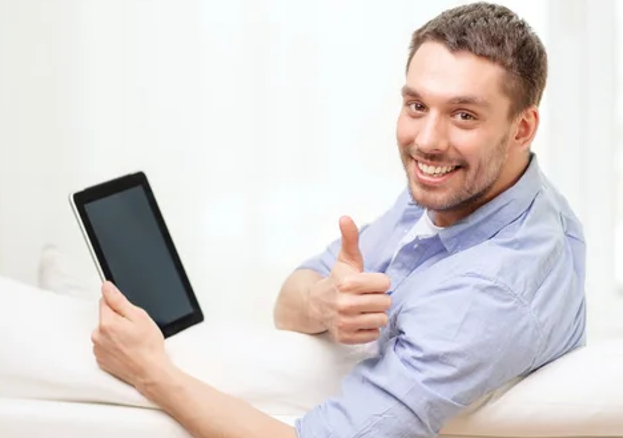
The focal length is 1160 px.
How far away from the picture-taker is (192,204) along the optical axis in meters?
3.26

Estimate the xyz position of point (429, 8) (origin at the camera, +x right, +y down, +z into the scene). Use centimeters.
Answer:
(31, -56, 307)

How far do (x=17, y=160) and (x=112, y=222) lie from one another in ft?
5.35

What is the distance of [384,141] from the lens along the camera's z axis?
10.3ft

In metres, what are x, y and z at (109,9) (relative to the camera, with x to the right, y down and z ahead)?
(-0.56, -0.58, 3.27)

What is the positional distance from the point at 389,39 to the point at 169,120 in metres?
0.66

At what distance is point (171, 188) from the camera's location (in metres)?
3.26

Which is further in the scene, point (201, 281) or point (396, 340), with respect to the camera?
point (201, 281)

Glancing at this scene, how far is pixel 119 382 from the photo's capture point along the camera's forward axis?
159 centimetres

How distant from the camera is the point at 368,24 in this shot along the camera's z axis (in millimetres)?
3114

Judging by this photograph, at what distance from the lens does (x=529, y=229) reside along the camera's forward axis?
1582 millimetres

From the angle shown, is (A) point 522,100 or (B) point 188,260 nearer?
(A) point 522,100

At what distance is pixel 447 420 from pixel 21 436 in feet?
1.91

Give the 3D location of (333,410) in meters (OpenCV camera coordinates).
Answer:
(0.03, 0.25, 1.48)

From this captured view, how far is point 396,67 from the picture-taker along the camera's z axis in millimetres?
3112

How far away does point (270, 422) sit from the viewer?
1506 mm

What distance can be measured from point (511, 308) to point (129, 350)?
1.70ft

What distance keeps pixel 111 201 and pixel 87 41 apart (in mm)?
1545

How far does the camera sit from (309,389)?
5.15 ft

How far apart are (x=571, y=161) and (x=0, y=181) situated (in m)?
1.63

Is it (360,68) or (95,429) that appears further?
(360,68)
